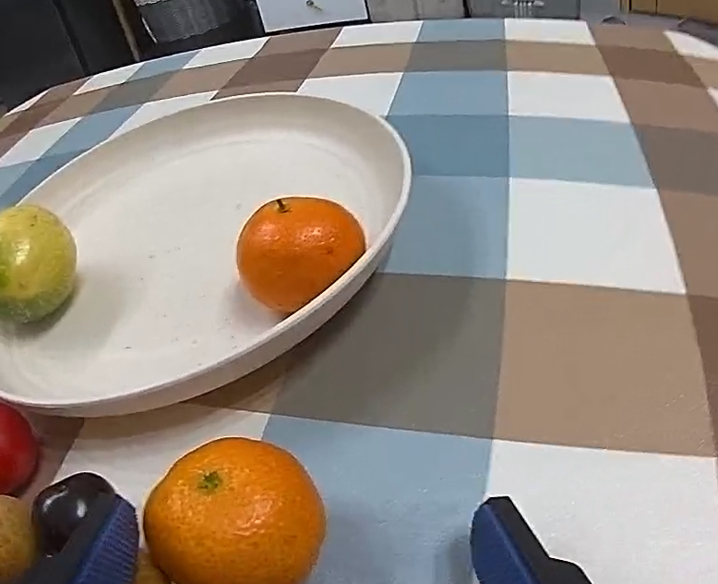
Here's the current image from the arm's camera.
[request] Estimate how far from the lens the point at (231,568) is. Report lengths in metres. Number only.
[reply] 0.112
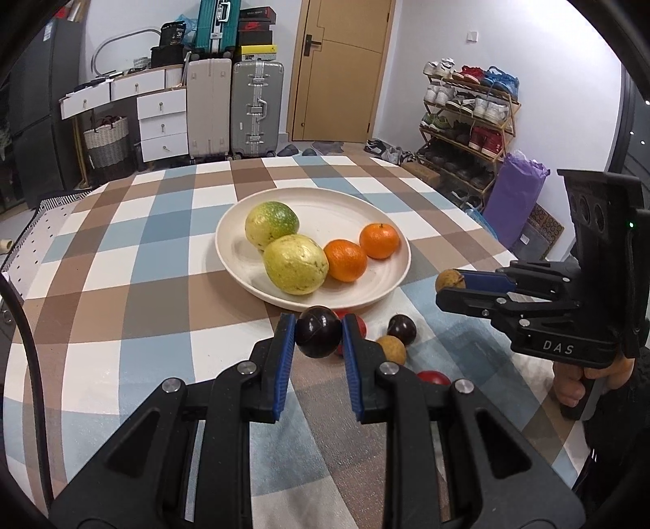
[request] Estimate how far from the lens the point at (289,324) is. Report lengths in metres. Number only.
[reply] 0.111
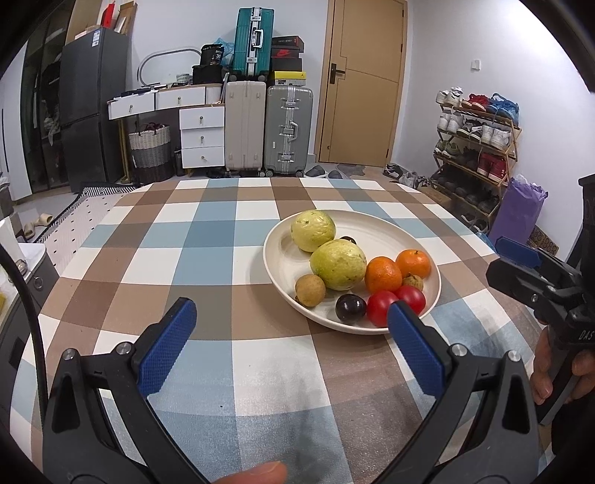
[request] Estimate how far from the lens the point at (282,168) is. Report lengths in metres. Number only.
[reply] 2.052
